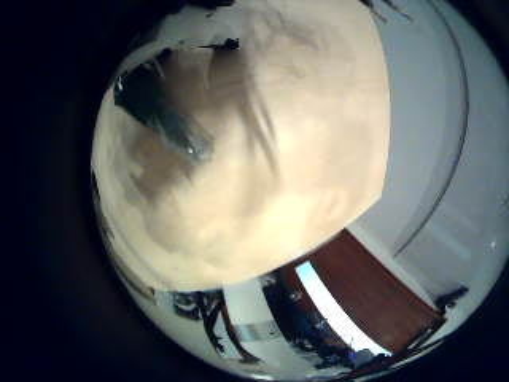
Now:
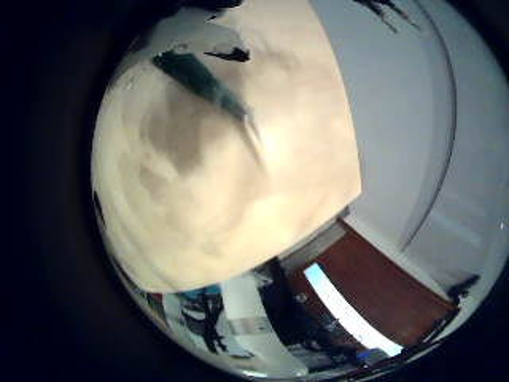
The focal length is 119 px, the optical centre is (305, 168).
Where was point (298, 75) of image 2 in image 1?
[361, 73]
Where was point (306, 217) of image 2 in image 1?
[333, 222]
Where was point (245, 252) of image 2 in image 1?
[265, 258]
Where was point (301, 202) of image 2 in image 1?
[334, 208]
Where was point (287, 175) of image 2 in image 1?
[331, 179]
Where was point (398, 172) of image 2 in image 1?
[402, 181]
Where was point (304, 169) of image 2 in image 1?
[347, 174]
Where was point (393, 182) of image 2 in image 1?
[396, 190]
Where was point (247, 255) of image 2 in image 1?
[265, 261]
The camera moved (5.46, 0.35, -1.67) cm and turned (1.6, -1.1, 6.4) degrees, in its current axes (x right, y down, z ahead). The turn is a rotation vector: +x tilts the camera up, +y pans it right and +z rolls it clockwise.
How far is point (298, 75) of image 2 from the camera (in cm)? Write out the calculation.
Match in image 1: (361, 73)
Lens distortion: too large to triangulate
Depth by eye ≈ 11.0 cm
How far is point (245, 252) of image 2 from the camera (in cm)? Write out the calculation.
Match in image 1: (265, 258)
Lens distortion: too large to triangulate
Depth by eye ≈ 14.9 cm
